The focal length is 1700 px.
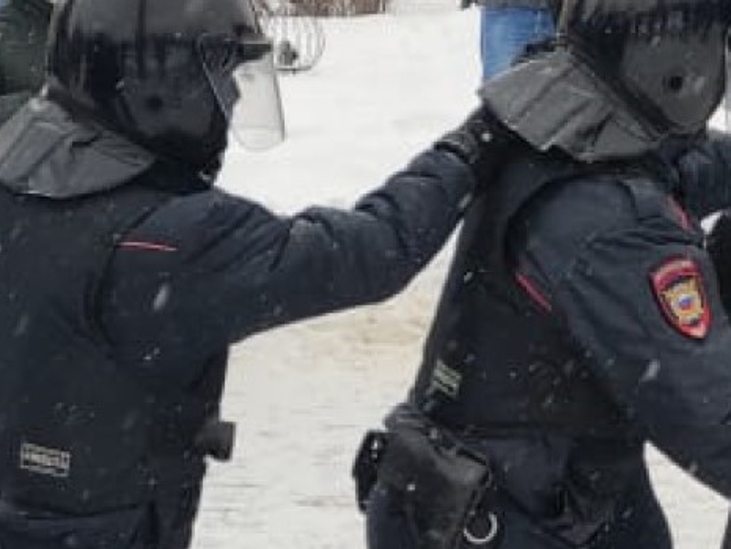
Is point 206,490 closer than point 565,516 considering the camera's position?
No

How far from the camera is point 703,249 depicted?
9.63ft

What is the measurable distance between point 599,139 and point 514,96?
0.19 meters

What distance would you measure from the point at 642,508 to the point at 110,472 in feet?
3.19

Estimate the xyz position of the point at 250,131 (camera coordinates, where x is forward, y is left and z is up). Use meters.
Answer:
(3.21, 0.21, 0.27)

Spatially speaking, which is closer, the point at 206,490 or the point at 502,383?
the point at 502,383

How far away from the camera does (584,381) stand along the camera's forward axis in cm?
293

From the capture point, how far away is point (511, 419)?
9.70ft

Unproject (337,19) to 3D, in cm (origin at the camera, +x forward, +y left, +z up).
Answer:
(1618, 27, 242)

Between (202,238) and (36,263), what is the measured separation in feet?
0.91

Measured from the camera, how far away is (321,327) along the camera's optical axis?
835cm

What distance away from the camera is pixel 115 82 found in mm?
2957

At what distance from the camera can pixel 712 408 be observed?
2775 millimetres

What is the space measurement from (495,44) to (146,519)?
205 inches

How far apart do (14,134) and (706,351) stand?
1.26 meters

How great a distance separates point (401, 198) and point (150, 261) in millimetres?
468

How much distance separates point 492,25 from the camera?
7.91 m

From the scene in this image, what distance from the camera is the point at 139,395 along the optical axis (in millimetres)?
2952

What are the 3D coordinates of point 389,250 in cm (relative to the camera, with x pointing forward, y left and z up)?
(299, -4, 4)

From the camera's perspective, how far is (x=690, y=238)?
2.87 m
